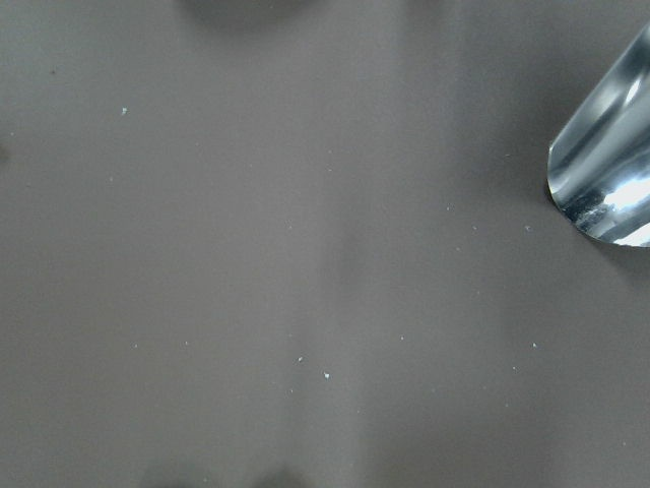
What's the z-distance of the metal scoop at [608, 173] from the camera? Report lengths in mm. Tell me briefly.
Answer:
Along the camera's viewing axis, the metal scoop at [608, 173] is 244 millimetres out.
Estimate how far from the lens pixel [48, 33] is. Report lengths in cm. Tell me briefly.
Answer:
The range from the camera to pixel [48, 33] is 39.5 centimetres.
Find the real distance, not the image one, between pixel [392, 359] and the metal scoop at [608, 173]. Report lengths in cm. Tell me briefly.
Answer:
As the crow flies, pixel [392, 359] to the metal scoop at [608, 173] is 15.5 centimetres.
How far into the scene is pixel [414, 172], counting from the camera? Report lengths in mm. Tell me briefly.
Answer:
From where the picture was taken, pixel [414, 172] is about 285 millimetres away.
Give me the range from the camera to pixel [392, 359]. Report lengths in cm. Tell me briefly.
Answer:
Looking through the camera, pixel [392, 359] is about 27.8 centimetres away.
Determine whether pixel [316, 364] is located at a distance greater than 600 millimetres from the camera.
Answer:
no
